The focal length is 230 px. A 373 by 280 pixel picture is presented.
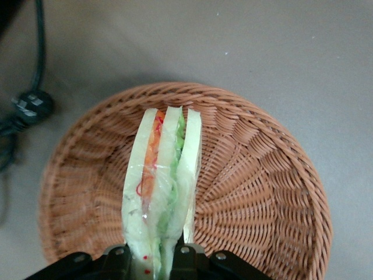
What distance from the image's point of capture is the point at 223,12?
0.797 ft

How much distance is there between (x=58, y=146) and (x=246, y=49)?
0.220m

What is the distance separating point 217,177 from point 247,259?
10.1 cm

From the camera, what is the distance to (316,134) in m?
0.246

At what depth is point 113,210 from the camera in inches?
10.68

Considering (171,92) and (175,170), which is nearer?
(175,170)

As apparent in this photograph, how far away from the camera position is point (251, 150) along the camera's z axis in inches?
9.40

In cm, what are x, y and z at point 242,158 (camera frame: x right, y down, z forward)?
(5.9, 1.7, 24.6)

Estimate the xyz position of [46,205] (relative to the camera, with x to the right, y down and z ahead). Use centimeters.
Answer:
(-14.9, 6.5, 23.5)

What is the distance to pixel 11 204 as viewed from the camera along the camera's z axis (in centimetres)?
30.4

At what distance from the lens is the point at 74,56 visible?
0.881 feet

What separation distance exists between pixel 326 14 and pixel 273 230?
0.236m

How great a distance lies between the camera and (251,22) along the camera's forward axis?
0.241 metres

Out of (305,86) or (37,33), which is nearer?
(305,86)

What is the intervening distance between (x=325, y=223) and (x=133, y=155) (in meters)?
0.184

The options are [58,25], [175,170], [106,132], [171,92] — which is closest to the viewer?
[175,170]

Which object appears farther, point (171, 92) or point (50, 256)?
point (50, 256)

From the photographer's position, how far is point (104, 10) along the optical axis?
0.258 m

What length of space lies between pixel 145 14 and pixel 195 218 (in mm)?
237

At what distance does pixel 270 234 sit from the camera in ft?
0.827

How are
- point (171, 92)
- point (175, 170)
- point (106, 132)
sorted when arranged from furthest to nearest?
point (106, 132), point (171, 92), point (175, 170)

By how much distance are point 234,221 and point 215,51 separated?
18.9 cm

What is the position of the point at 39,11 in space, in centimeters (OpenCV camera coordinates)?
(-17.4, -15.4, 26.4)
